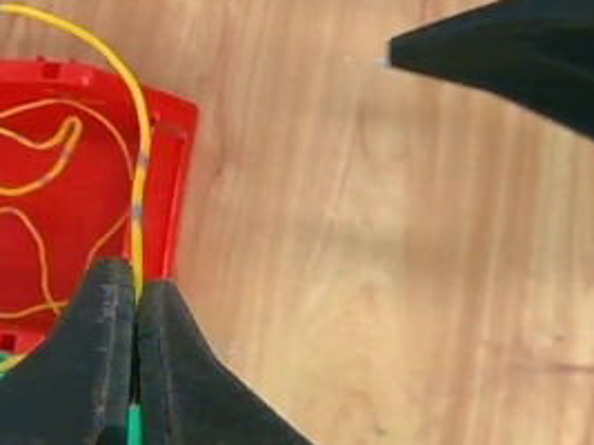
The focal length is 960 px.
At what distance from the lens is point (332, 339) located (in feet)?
1.489

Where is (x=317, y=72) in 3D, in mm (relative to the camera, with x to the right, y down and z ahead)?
(8, -72, 465)

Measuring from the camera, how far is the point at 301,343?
45.4 centimetres

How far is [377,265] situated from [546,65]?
22.3 centimetres

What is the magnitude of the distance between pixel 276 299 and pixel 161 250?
2.53 inches

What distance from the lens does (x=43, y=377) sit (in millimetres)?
97

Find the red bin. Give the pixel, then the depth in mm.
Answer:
(174, 163), 427 mm

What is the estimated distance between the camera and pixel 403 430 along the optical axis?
0.450 m

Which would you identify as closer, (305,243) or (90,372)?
(90,372)

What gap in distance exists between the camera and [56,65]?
1.267ft

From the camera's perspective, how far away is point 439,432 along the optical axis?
450 mm

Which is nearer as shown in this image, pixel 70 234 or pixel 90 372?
pixel 90 372

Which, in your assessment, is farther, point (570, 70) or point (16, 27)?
point (16, 27)

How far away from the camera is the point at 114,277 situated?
0.447 ft

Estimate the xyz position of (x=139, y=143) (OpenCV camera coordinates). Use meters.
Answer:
(-0.074, -0.037, 0.443)

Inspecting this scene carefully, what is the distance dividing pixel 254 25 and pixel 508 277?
16.6cm

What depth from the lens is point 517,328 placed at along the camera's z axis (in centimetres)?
45.4
